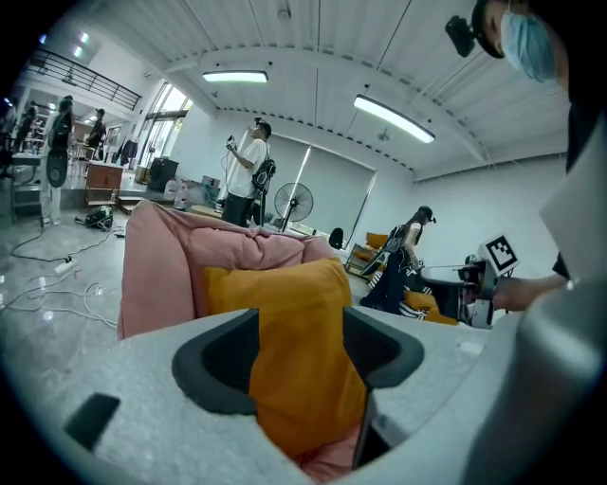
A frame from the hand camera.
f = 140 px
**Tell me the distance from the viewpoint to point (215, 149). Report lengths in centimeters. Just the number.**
311.6

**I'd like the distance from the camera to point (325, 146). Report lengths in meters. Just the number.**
3.085

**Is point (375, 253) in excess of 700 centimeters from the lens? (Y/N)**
N

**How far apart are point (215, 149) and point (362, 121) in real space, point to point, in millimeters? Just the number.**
3590

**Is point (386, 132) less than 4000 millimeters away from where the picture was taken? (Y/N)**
Y

